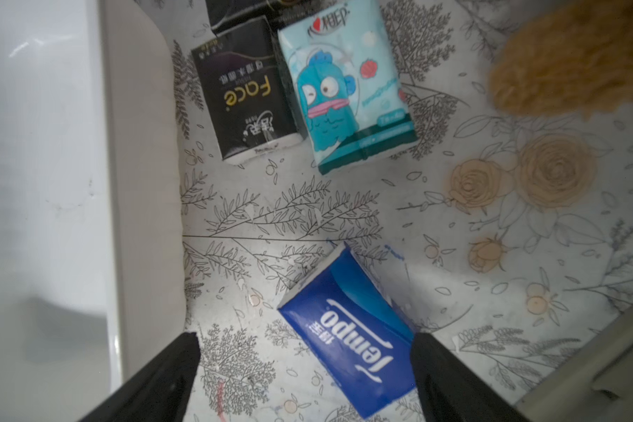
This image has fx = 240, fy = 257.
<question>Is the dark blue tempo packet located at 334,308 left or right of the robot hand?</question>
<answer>right</answer>
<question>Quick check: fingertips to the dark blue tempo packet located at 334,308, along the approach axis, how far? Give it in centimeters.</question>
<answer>3.0 cm</answer>
